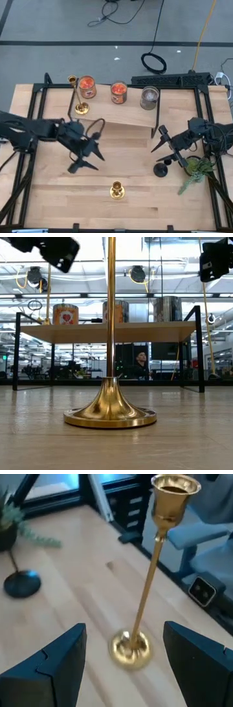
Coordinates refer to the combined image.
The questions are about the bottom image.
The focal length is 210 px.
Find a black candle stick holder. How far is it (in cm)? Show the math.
Pixel: (21, 582)
Endpoints: (7, 593), (25, 569)
Size in the image = sqrt((25 - 7)^2 + (593 - 569)^2) = 30 px
Physical size: about 5.6 cm
Depth = focal length * physical size / size in the image = 210 * 5.6 / 30 = 39.2 cm
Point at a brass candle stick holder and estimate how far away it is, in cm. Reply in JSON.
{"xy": [133, 648], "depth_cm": 30.7}
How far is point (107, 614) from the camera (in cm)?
36.5
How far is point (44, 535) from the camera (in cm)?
51.4
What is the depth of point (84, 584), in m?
0.41
